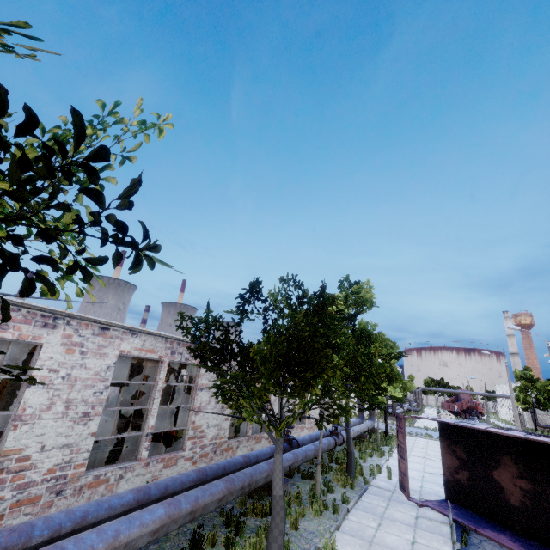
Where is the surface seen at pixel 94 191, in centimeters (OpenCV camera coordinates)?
(-116, -54, 177)

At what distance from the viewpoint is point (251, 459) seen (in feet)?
33.3

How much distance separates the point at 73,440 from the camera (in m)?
7.22

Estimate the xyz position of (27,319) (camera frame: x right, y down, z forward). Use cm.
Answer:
(-593, 106, 661)

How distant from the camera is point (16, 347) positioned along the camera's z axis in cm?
925

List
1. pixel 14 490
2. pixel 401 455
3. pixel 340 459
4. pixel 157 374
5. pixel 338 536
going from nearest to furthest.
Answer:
1. pixel 14 490
2. pixel 338 536
3. pixel 157 374
4. pixel 401 455
5. pixel 340 459

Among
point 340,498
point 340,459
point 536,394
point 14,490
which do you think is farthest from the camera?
point 536,394

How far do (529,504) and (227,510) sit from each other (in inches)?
382

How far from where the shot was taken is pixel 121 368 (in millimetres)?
20922

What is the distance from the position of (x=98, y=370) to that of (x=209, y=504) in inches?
183

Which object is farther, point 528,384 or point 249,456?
point 528,384

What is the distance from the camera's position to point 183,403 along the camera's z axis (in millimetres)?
23844

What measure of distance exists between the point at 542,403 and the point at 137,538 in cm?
6046

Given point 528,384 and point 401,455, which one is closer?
point 401,455

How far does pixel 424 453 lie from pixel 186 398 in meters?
20.4

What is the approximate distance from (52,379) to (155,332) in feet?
97.9

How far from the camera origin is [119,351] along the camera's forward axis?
849 centimetres

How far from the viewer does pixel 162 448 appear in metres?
14.0

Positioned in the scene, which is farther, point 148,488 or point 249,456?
point 249,456

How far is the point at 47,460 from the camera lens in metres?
6.71

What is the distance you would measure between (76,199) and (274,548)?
8.63 metres

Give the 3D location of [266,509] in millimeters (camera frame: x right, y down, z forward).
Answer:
(-254, 7298, 8570)

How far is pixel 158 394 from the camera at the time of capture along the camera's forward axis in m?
9.55
